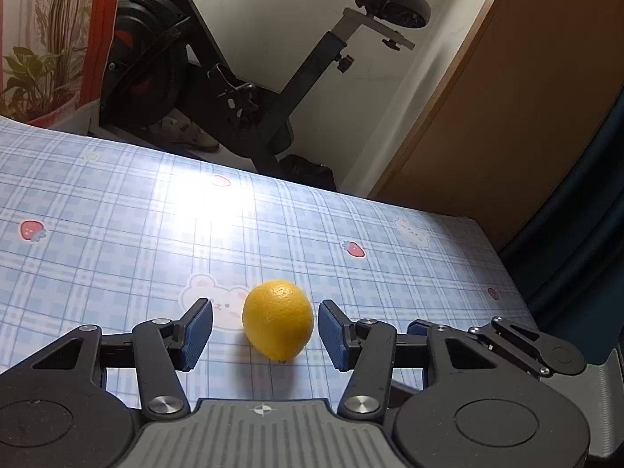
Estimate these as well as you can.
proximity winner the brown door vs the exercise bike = The brown door.
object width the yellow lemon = 5.6 centimetres.
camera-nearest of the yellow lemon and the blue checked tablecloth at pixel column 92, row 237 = The yellow lemon.
